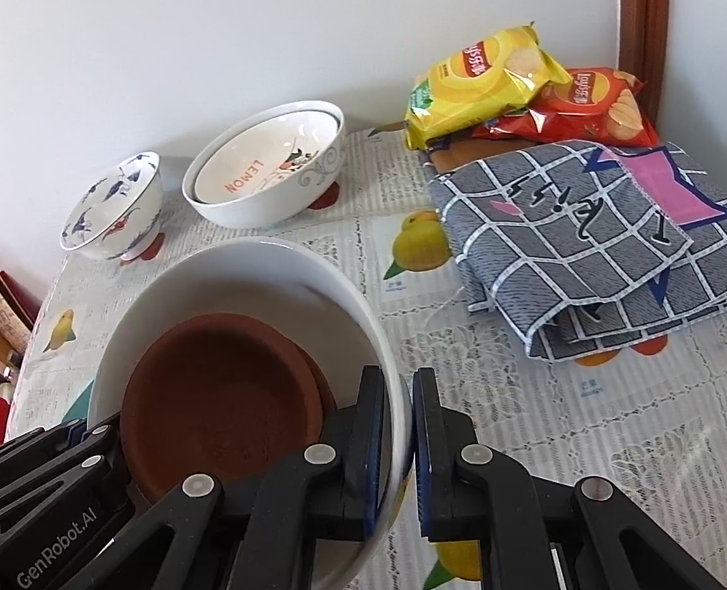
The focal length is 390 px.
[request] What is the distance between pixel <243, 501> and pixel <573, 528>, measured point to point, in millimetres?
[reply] They're about 66 millimetres apart.
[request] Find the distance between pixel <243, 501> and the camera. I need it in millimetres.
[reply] Around 70 millimetres.
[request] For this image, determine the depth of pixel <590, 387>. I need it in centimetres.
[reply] Estimated at 22.4 centimetres.
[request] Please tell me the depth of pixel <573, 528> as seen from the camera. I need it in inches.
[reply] I'd estimate 2.3 inches.
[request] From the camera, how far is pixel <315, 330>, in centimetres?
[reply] Estimated at 12.6 centimetres.
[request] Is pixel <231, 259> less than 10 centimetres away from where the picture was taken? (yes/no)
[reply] no
